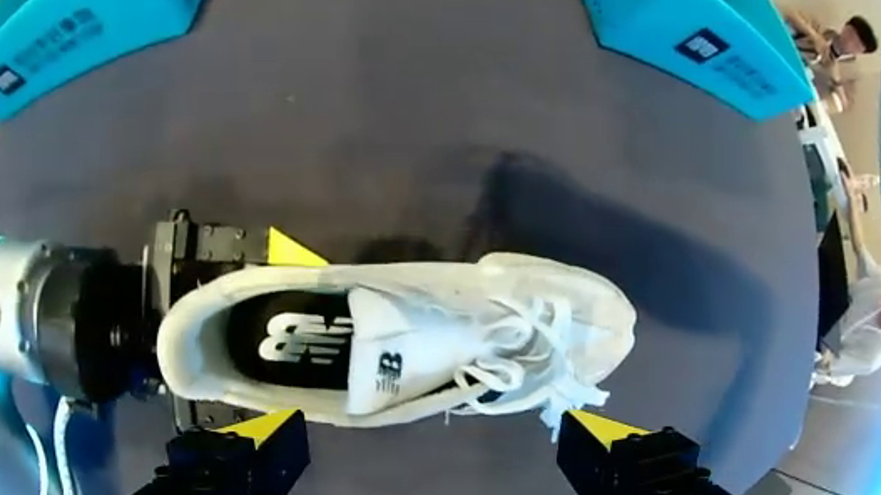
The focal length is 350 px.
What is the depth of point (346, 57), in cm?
23.2
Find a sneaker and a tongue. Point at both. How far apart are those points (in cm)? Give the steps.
Sneaker: at (509, 333), depth ≈ 16.5 cm
Tongue: at (408, 350), depth ≈ 14.6 cm
Offset across the image ≈ 4.7 cm
Depth offset = 16.5 - 14.6 = 1.9 cm
Straight-line distance = √(offset across the image² + depth offset²) = √(4.7² + 1.9²) = 5.1 cm
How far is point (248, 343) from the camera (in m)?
0.186
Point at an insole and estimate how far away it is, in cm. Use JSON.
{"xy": [286, 338], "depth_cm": 19.2}
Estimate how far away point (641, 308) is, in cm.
28.6
